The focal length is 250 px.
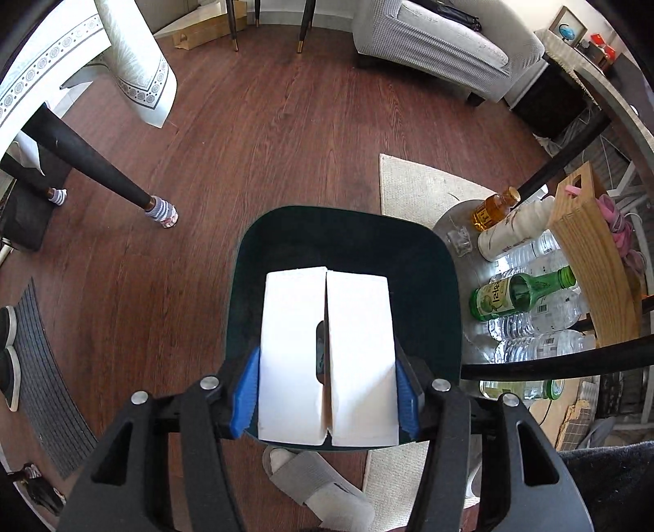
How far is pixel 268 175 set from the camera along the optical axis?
0.560 meters

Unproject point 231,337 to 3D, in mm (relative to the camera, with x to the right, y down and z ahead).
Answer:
(-77, 55, 193)

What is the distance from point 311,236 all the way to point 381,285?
0.184 metres

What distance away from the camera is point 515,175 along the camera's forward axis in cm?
74.2

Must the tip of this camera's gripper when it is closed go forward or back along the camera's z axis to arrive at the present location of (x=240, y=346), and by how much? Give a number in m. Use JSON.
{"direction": "forward", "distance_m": 0.072}

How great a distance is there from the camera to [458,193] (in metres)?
0.633

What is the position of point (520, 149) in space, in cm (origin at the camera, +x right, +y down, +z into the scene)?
(94.5, -58.2, 82.5)

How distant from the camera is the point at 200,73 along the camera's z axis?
26.34 inches

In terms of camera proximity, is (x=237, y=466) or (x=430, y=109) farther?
(x=430, y=109)

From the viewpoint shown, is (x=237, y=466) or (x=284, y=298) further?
(x=237, y=466)

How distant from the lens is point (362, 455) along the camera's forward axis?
41.2 cm

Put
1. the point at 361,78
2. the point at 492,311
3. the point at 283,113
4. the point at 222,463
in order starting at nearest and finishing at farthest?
the point at 222,463
the point at 492,311
the point at 283,113
the point at 361,78

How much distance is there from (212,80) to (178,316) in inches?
32.88

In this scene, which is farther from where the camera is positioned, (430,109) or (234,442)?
(430,109)

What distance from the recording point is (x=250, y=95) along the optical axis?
64.5 centimetres

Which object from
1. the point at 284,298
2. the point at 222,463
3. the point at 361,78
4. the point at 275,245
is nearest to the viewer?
the point at 222,463

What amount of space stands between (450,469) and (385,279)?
0.274 feet

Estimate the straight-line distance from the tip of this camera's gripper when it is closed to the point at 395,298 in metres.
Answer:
0.257

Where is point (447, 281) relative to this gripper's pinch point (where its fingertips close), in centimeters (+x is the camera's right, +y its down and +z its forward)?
(13.2, -2.3, 11.5)

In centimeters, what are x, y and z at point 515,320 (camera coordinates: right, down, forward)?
(31.9, 8.3, 32.6)

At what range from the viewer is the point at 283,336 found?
0.326ft

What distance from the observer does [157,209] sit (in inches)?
16.65

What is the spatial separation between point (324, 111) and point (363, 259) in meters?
0.570

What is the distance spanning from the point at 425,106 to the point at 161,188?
3.071 ft

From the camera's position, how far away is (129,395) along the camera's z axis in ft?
1.213

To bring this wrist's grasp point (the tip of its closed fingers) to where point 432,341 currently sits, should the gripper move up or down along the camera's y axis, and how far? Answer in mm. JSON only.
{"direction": "down", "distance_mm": 47}

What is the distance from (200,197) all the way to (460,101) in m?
1.147
